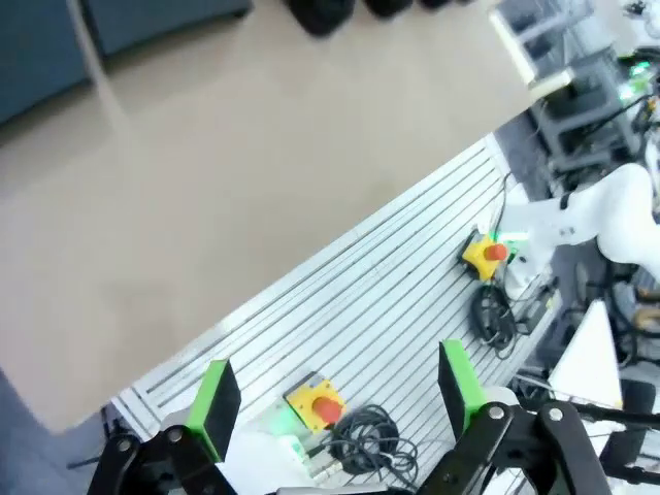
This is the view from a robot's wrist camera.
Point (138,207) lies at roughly 414mm from the camera.
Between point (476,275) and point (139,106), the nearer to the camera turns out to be point (139,106).
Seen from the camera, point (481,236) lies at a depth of 814mm.
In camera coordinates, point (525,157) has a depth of 2200mm.
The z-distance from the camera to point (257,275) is 481mm.
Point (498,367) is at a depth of 885mm.
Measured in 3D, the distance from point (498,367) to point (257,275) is 720mm.
